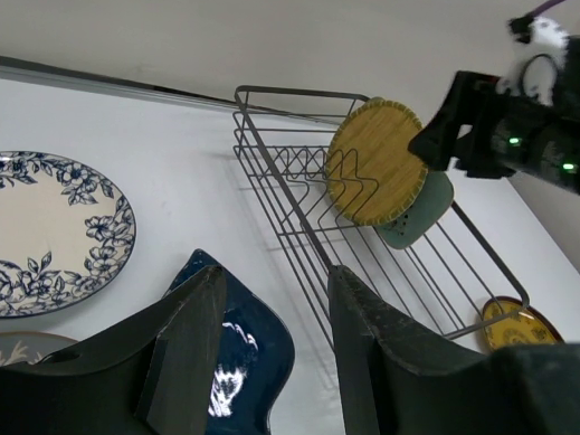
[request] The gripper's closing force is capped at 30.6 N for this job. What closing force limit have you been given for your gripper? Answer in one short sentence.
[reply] The closing force limit is 30.6 N.
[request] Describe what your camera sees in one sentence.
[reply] Several plates lie on a white table around a metal dish rack holding a couple of dishes, with dark gripper fingers at the bottom and another robotic gripper at the upper right.
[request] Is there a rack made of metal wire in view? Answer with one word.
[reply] Yes
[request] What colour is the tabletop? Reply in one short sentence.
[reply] The tabletop is white.
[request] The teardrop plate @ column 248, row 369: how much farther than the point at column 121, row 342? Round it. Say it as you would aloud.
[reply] thirty-four centimetres
